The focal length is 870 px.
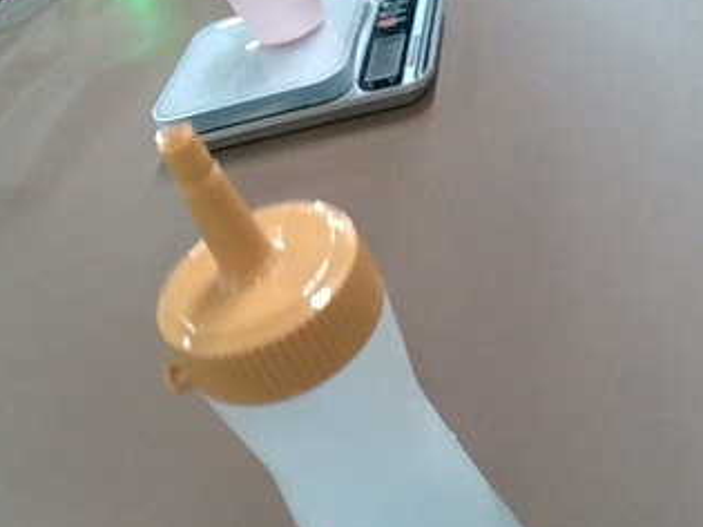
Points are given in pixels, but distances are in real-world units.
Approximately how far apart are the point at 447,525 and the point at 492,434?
106 millimetres

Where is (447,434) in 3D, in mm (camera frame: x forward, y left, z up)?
(256, -28, -51)

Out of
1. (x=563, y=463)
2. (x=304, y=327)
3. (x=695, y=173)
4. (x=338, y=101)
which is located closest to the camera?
(x=304, y=327)

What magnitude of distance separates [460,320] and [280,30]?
11.31 inches

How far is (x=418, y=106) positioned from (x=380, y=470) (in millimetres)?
369

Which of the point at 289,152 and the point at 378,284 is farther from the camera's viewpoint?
the point at 289,152

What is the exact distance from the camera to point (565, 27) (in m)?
0.562

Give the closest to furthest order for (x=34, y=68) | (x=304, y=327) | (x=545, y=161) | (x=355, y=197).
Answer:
(x=304, y=327), (x=545, y=161), (x=355, y=197), (x=34, y=68)

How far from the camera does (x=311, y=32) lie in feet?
1.979

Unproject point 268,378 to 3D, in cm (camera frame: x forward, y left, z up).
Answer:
(19.5, 1.8, -2.6)

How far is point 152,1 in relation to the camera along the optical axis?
90.0 centimetres

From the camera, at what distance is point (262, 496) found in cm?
36.4

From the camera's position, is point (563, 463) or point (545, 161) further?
point (545, 161)

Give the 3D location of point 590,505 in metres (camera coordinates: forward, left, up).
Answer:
(0.306, -0.085, -0.087)

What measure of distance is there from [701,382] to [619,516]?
0.213ft

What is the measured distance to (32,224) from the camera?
62.2cm

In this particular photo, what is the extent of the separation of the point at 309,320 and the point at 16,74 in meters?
0.791

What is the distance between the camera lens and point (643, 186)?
421 millimetres

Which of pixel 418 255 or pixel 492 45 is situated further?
pixel 492 45

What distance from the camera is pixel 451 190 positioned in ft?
1.559

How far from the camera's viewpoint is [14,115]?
0.794m

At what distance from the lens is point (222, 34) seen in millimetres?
658

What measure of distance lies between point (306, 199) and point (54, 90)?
1.315 ft
